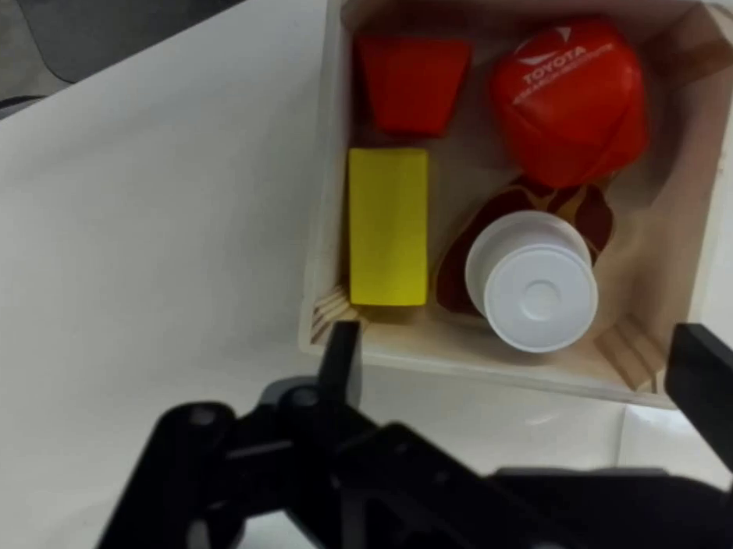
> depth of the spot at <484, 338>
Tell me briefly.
That's 229 millimeters.
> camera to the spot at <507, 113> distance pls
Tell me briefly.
194 millimeters, roughly.
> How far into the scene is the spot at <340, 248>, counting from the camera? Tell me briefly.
Maybe 224 millimeters.
